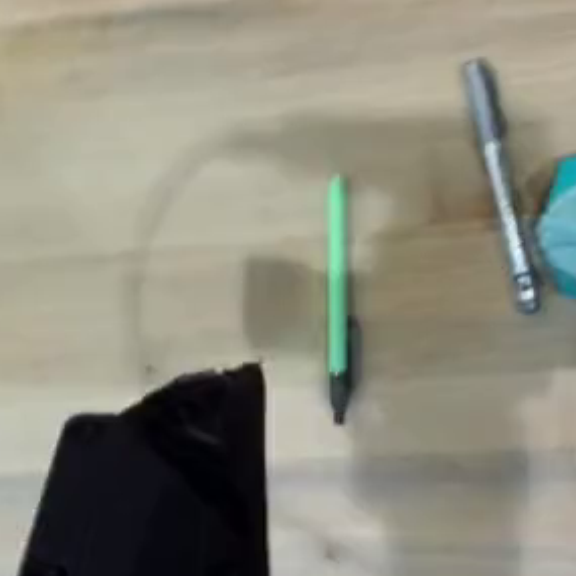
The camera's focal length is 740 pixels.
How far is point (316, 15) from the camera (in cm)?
40.9
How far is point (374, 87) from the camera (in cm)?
41.1
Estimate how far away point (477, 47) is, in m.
0.402
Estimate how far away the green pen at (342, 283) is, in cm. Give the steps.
Real size: about 14.3 cm
Edges: (342, 176), (342, 423)
Apparent size = 423 - 176 = 247 px
Distance from the camera = focal length * real size / apparent size = 740 * 14.3 / 247 = 42.8 cm
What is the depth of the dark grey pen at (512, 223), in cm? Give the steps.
Real size: about 13.9 cm
Edges: (474, 62), (534, 311)
Apparent size = sqrt((534 - 474)^2 + (311 - 62)^2) = 256 px
Distance from the camera = focal length * real size / apparent size = 740 * 13.9 / 256 = 40.2 cm
